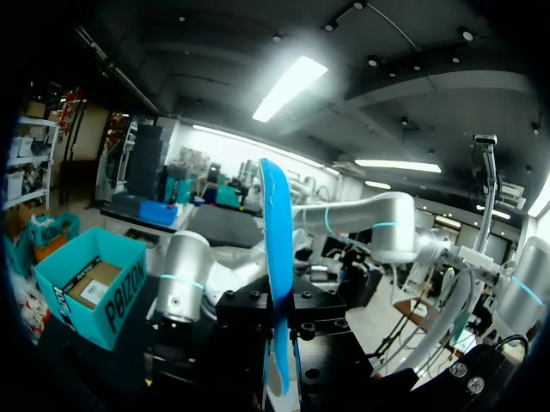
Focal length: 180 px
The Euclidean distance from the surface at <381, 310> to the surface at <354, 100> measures 10.1 ft.
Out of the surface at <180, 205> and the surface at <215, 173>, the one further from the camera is the surface at <215, 173>.
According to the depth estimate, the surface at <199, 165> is 13.5 ft from the camera.
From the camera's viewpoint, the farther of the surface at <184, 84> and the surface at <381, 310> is the surface at <184, 84>.
